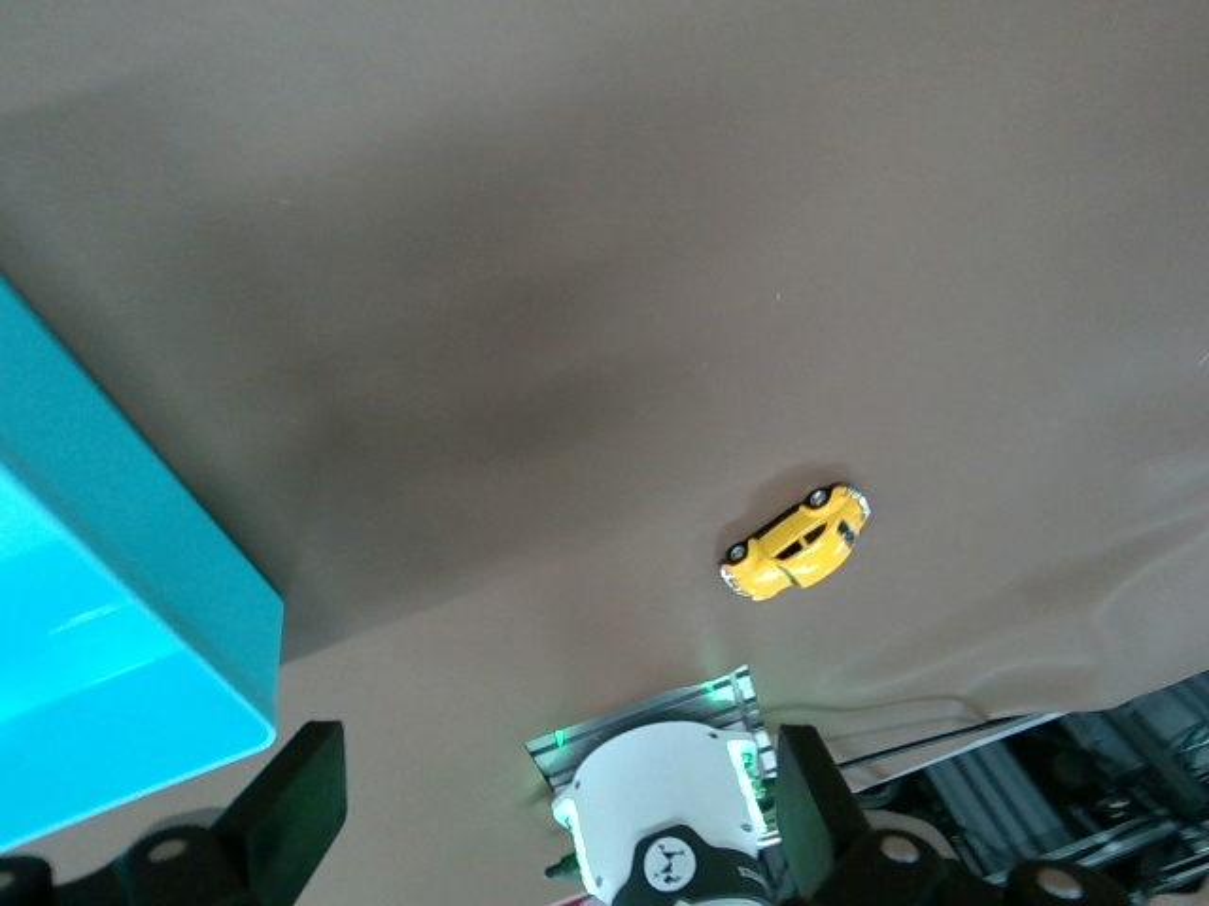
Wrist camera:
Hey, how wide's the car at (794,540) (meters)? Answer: 0.053
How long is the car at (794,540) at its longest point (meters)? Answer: 0.110
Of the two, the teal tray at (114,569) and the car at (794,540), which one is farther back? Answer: car
